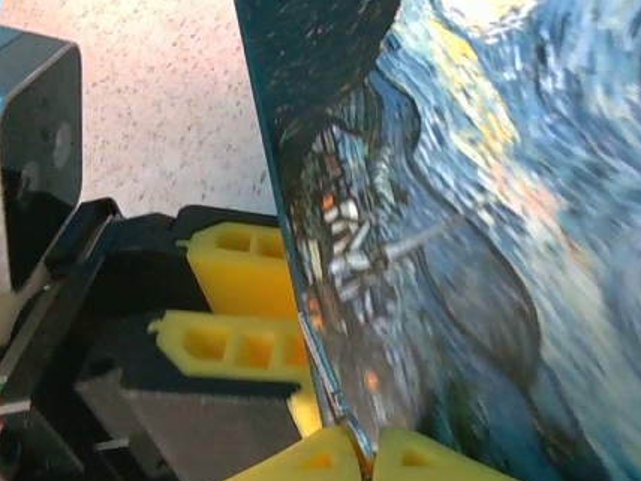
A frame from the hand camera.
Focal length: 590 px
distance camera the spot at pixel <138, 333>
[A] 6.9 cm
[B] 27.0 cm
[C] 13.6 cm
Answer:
[C]
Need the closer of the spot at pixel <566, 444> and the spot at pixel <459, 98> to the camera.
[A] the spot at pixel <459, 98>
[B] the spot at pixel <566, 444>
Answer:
[B]
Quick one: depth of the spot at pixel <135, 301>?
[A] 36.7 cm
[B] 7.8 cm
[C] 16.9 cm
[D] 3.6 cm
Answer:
[C]
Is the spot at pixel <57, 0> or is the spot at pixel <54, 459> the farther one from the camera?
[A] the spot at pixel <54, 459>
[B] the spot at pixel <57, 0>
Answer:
[B]
